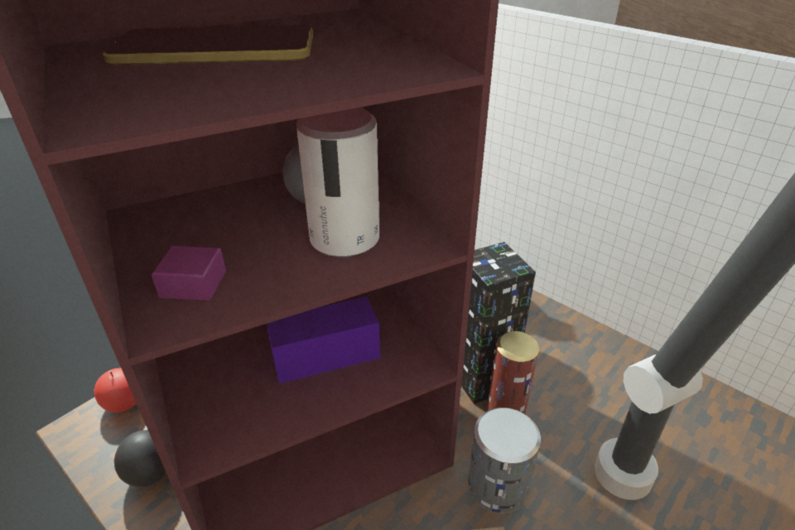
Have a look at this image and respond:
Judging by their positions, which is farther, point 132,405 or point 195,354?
point 132,405

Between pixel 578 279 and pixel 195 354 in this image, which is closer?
pixel 195 354

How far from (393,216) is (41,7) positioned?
35.0 cm

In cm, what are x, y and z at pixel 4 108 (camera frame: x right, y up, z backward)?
(-253.2, 101.1, -363.2)

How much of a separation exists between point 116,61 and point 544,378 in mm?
679

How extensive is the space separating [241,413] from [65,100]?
1.103 ft

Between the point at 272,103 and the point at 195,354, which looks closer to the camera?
the point at 272,103

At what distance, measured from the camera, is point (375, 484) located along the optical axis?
0.696 meters

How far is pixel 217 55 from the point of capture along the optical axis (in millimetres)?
440

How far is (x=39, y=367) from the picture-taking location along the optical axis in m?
1.933

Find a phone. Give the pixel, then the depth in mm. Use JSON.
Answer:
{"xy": [210, 45], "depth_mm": 454}

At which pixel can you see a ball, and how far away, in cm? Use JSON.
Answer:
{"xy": [138, 460], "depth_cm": 66.4}

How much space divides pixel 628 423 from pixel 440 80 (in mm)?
456

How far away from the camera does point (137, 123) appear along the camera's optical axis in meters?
0.349

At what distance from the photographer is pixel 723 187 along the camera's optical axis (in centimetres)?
70.9

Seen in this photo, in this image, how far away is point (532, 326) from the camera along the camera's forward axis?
0.930 m

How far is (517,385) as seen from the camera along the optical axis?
28.30 inches

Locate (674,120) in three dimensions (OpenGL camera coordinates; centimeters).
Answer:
(35.0, 18.3, -71.2)

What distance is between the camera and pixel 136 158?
1.859ft
